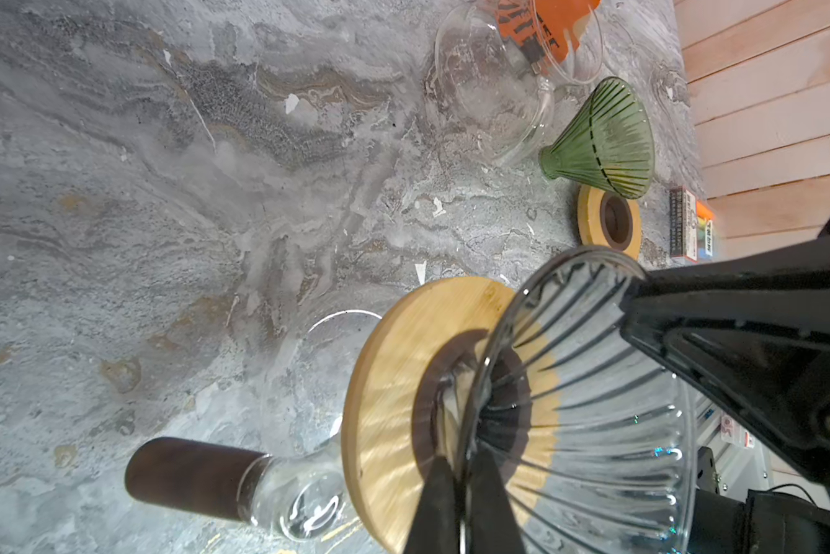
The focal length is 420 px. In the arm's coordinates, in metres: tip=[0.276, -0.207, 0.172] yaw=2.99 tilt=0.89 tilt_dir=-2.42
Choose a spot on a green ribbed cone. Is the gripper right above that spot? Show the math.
Green ribbed cone: at (612, 109)
Spot straight below the gripper: (360, 434)
Gap right in the image ≈ 0.260 m
Gap up in the image ≈ 0.203 m
Image right, in the arm's axes = (cos(yaw), sin(yaw)) = (cos(2.99), sin(2.99)) = (-0.989, 0.151)
Image up, in the arm's axes = (-sin(yaw), cos(yaw)) = (-0.151, -0.989)
Move = gap right × image right + gap up × image up = 0.260 × (-0.989, 0.151) + 0.203 × (-0.151, -0.989) = (-0.288, -0.162) m
New position = tip + move = (0.276, -0.207) + (-0.288, -0.162) = (-0.012, -0.369) m
Length of the move = √((-0.288)² + (-0.162)²) = 0.330 m
Lined up (within 0.02 m)? 0.330 ≥ 0.02, so no
